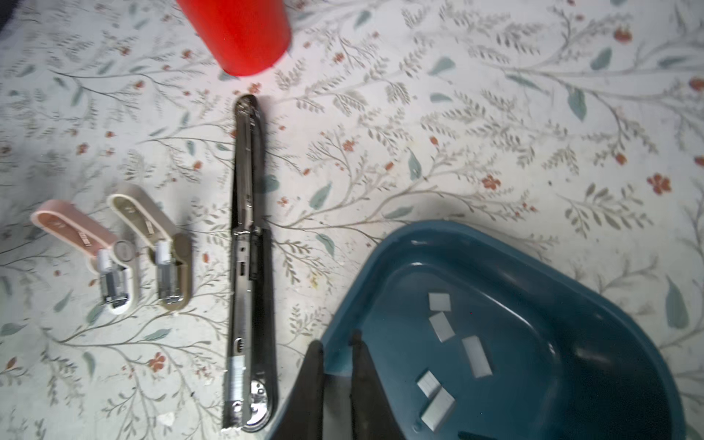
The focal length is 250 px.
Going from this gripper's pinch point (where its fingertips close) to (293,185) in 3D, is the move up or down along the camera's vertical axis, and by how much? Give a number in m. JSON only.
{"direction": "up", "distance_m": 0.078}

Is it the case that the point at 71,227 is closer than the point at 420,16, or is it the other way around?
the point at 71,227

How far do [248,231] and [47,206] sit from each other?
0.167 meters

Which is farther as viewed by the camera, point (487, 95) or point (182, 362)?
point (487, 95)

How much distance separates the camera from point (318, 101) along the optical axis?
0.922ft

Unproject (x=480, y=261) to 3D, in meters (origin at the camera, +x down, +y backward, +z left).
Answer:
(0.032, -0.180, -0.104)

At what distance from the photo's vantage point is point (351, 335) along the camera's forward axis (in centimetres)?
19.3

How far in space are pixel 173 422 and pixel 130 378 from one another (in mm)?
58

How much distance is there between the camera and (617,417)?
0.456 feet

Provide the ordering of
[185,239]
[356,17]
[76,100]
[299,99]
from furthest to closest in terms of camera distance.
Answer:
[76,100] → [356,17] → [299,99] → [185,239]

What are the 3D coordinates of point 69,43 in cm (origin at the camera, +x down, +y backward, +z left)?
(-25.3, -38.7, 42.4)

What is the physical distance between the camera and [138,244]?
262 millimetres

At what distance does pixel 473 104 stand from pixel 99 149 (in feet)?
1.461

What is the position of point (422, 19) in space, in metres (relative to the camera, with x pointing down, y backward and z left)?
(-0.217, -0.292, -0.099)

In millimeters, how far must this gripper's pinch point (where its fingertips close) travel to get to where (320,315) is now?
125

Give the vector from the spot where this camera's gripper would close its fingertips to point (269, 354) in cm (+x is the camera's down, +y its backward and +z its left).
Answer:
(5.7, -10.9, 5.6)

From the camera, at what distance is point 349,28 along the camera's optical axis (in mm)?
305

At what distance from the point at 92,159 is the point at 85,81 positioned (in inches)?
5.26

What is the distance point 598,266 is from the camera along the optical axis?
0.193 meters

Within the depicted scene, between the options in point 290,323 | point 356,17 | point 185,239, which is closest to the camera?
point 290,323

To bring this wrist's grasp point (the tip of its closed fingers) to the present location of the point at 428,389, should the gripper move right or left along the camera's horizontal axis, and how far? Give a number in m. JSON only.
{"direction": "right", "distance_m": 0.068}

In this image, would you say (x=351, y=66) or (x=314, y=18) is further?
(x=314, y=18)

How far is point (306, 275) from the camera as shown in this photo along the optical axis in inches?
8.89

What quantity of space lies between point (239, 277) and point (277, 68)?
0.784ft

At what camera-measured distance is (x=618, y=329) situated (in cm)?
13.6

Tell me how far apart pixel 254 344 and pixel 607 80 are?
1.286ft

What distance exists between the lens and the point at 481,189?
0.224m
